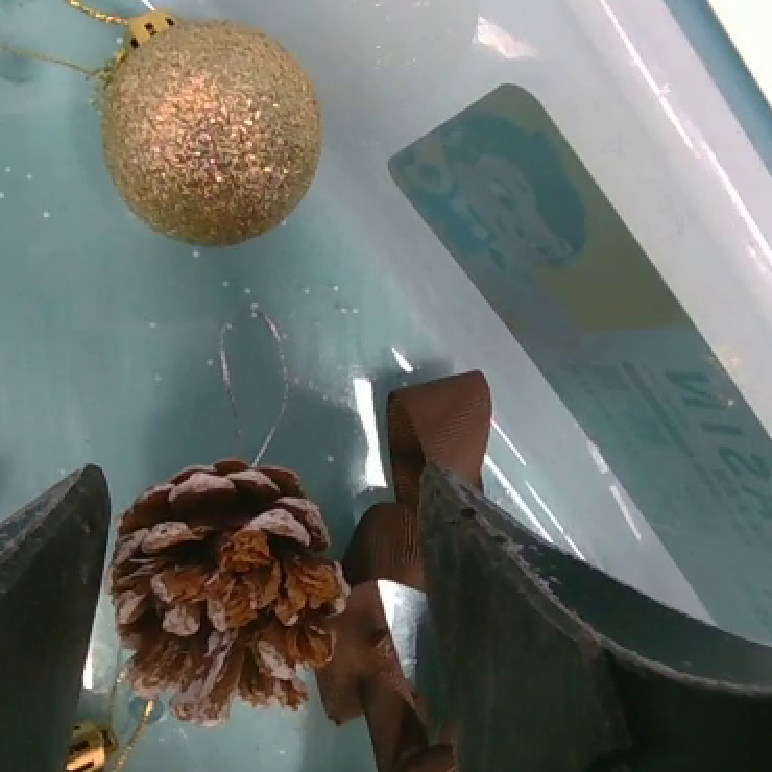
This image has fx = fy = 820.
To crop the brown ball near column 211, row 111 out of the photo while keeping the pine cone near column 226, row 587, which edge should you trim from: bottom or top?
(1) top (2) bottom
(1)

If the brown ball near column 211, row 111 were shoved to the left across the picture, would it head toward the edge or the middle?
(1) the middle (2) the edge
(2)

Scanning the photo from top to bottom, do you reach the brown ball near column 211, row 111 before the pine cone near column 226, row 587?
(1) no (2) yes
(2)

